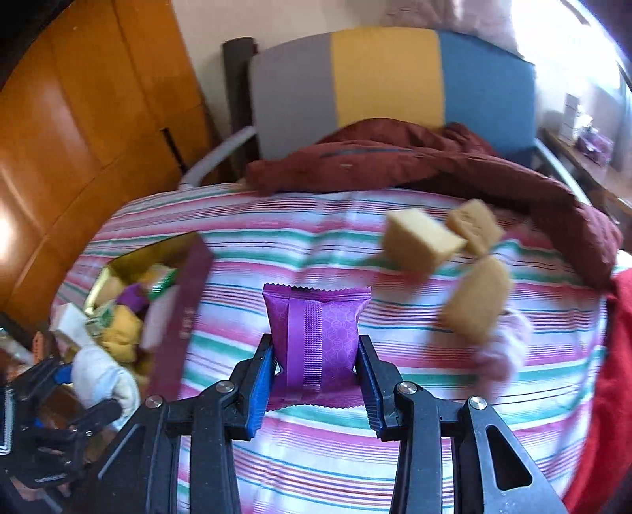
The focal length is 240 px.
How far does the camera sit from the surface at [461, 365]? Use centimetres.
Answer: It's about 19 cm away.
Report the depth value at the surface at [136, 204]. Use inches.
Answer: 25 in or so.
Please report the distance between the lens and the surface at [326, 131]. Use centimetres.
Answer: Estimated at 79 cm.
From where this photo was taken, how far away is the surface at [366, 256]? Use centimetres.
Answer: Its depth is about 29 cm.
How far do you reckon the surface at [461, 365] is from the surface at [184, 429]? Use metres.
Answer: approx 0.23 m
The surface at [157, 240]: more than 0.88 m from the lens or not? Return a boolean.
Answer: False
